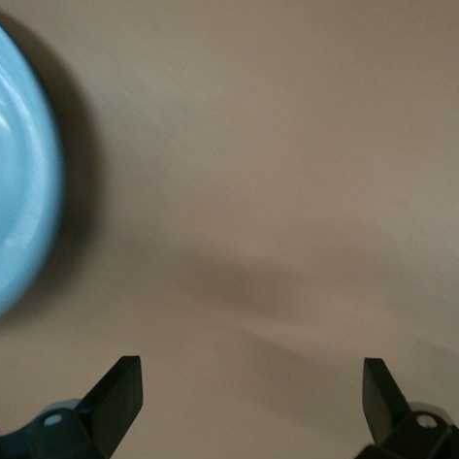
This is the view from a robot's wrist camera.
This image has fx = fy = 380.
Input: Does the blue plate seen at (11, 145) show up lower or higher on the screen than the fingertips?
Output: higher
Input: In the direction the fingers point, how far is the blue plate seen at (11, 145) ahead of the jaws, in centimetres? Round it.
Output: 5 centimetres
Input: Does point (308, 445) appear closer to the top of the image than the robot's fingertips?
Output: no
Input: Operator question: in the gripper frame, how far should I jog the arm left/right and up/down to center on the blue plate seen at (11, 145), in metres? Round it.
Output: left: 0.13 metres, up: 0.11 metres
